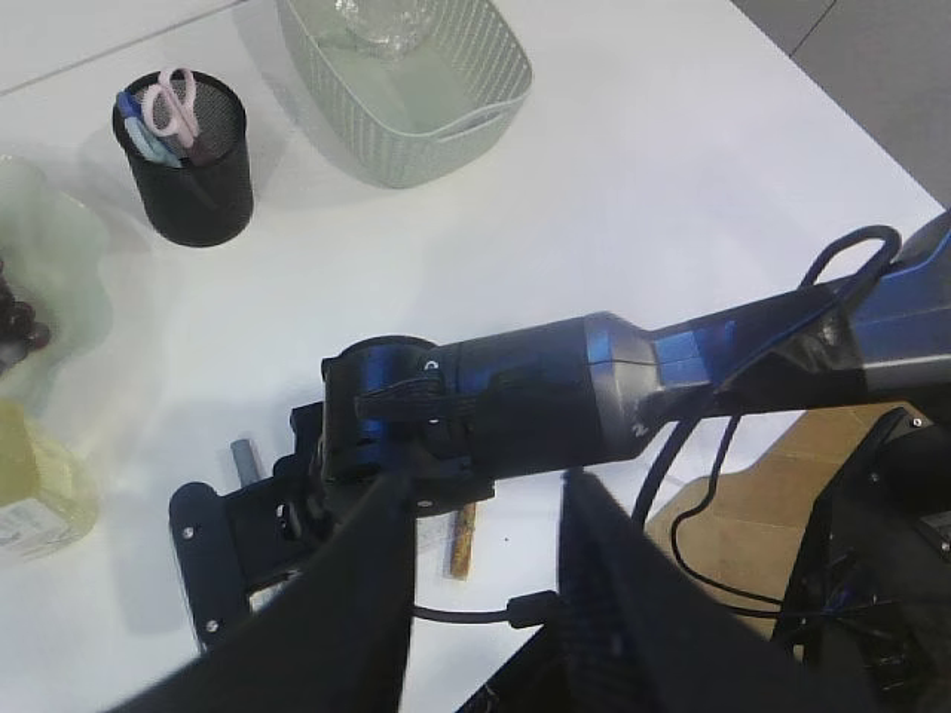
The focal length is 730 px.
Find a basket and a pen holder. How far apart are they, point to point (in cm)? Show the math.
Basket: at (409, 89), depth ≈ 67.2 cm
Pen holder: at (186, 165), depth ≈ 51.0 cm
Offset in the image plane ≈ 17.5 cm
Depth offset = 67.2 - 51.0 = 16.2 cm
Total distance = √(offset in the image plane² + depth offset²) = √(17.5² + 16.2²) = 23.8 cm
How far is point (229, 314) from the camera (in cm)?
55.4
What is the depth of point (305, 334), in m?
0.560
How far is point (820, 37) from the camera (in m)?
1.291
